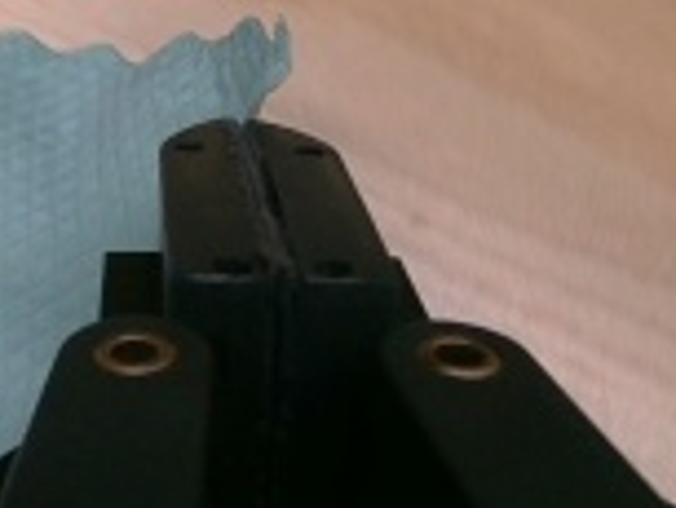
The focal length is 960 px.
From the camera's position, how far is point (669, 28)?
170 mm

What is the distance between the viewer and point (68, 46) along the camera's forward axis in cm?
14.4

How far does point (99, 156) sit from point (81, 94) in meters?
0.01

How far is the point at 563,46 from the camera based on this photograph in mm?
164

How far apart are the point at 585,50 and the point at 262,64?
57mm

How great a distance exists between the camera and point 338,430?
8.2cm

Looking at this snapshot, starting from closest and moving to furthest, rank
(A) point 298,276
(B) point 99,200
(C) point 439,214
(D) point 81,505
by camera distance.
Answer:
(D) point 81,505, (A) point 298,276, (B) point 99,200, (C) point 439,214

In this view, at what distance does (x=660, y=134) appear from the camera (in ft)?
0.53

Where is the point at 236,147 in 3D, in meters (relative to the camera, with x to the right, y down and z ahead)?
(-0.011, -0.012, 0.105)

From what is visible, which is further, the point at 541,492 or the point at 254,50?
the point at 254,50

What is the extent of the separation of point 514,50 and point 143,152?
0.219 ft

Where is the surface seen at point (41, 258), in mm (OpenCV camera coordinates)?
(-38, 1, 121)

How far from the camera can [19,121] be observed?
5.18 inches

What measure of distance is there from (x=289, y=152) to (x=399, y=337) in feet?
0.11

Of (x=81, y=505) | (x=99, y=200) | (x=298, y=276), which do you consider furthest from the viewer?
(x=99, y=200)

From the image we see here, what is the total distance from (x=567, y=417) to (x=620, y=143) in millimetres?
98

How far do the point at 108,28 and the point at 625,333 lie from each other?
0.09 metres

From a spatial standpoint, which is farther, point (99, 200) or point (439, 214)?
point (439, 214)

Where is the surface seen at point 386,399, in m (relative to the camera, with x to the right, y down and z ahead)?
(0.003, 0.011, 0.075)

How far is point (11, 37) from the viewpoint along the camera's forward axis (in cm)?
14.1

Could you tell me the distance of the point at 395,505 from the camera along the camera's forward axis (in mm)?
75

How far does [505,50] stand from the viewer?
16.1cm

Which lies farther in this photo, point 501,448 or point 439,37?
point 439,37
